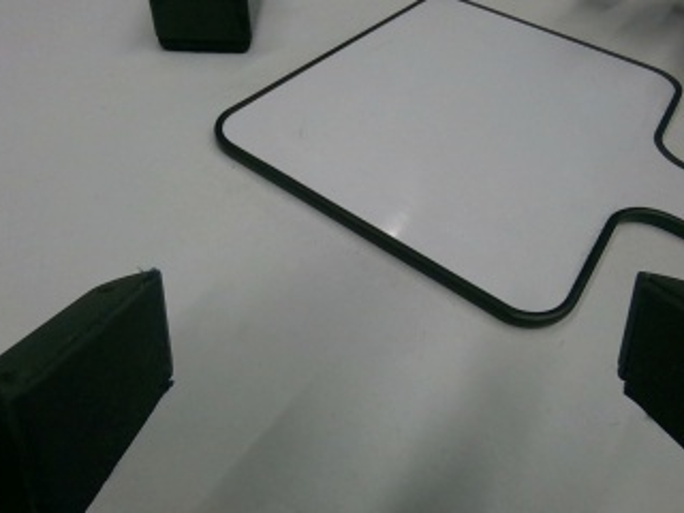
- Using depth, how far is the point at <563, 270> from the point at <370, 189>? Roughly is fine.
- about 8 cm
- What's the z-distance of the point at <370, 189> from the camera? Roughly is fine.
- about 18 cm
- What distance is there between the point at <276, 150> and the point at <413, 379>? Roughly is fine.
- about 11 cm
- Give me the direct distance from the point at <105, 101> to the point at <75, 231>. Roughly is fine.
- about 8 cm
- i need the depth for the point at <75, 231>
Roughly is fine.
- about 17 cm
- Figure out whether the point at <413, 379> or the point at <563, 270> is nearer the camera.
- the point at <413, 379>
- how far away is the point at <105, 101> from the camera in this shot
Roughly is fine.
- about 22 cm
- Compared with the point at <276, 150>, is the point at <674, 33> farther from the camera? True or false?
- true
